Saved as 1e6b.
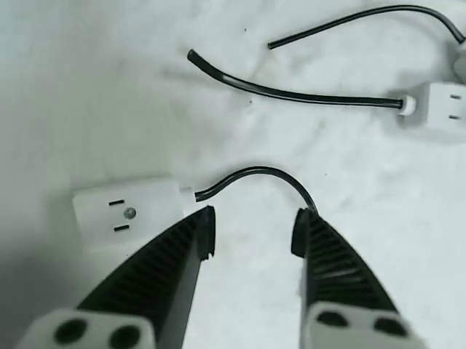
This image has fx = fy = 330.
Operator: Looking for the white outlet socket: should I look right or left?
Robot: Left
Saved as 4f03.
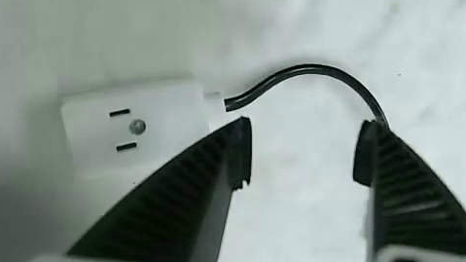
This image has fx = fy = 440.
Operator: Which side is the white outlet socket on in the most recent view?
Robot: Left
